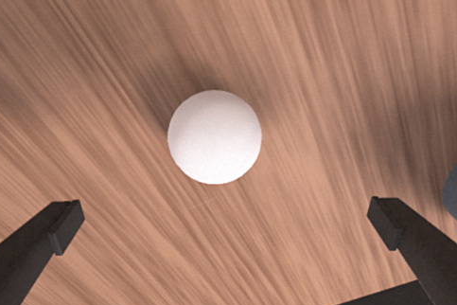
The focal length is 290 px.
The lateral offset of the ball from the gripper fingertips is 4 millimeters to the left.
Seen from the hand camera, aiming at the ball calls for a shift up.
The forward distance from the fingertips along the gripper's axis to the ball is 14 millimeters.
